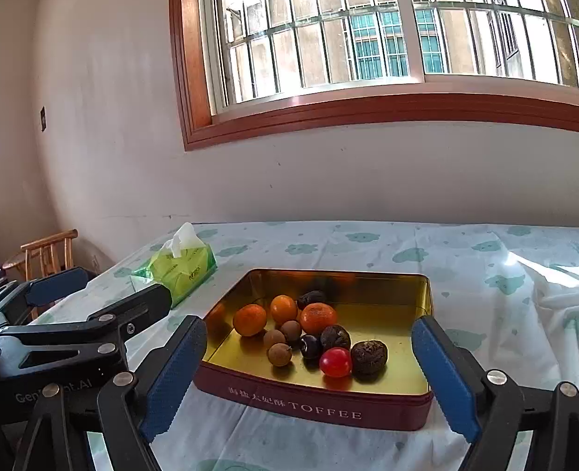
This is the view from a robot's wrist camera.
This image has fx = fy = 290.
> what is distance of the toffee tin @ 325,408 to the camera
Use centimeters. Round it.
Around 20 cm.
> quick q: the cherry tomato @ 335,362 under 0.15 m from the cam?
No.
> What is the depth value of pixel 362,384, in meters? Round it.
That's 0.24 m.
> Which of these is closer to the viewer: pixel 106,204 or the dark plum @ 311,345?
The dark plum @ 311,345 is closer to the camera.
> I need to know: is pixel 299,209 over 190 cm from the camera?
No.
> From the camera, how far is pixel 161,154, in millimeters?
Roughly 1023 mm from the viewpoint.
